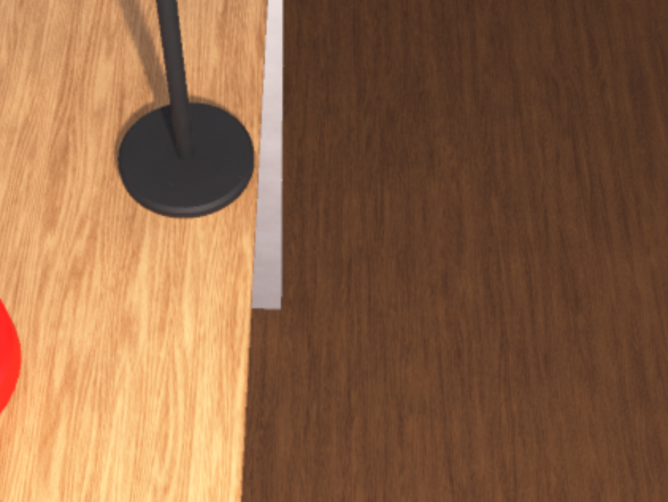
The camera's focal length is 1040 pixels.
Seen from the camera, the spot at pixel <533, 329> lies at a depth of 180 centimetres.
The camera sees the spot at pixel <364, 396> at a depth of 172 centimetres.
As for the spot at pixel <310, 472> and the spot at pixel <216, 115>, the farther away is the spot at pixel <310, 472>.
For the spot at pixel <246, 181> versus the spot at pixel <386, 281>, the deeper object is the spot at pixel <386, 281>.
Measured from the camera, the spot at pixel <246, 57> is 90 centimetres away.
